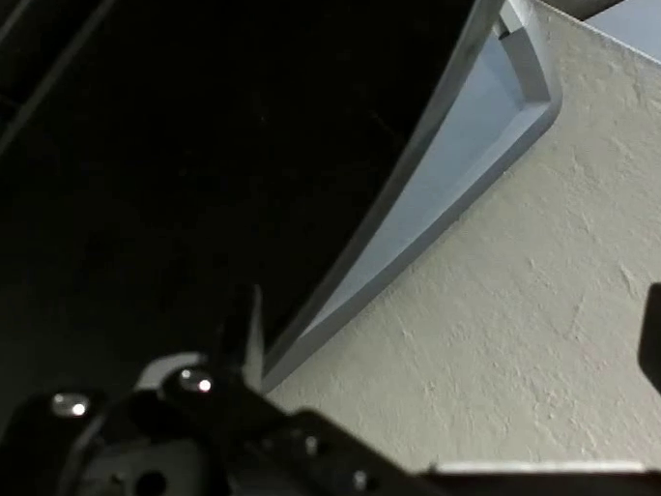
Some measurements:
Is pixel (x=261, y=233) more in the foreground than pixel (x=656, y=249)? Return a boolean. true
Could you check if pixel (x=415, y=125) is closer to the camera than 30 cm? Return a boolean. true
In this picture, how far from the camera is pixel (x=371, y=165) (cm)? Pixel (x=371, y=165) sits about 23 cm away.
